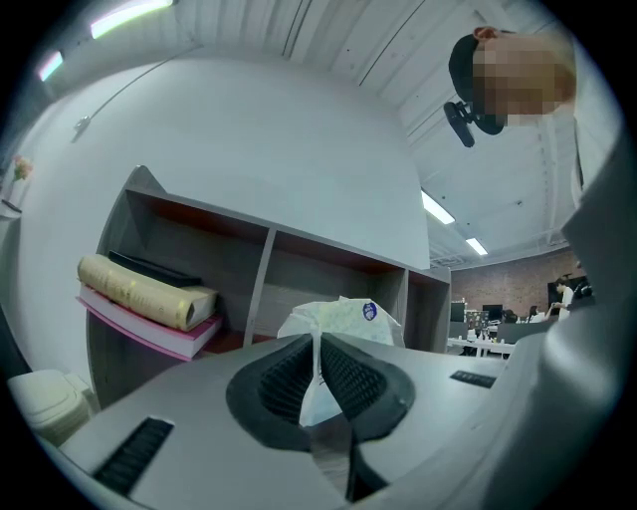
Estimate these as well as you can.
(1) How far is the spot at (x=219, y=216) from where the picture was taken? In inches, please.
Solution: Somewhere near 8.3 inches.
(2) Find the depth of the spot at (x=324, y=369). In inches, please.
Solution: About 3.8 inches.
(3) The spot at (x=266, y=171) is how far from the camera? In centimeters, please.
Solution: 39.1 centimeters or so.
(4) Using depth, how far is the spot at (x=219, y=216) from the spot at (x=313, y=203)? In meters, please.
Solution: Best guess: 0.268 meters.
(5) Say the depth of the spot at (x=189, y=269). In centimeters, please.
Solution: Roughly 26.9 centimeters from the viewpoint.
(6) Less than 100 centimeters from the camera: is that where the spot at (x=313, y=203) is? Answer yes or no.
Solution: yes
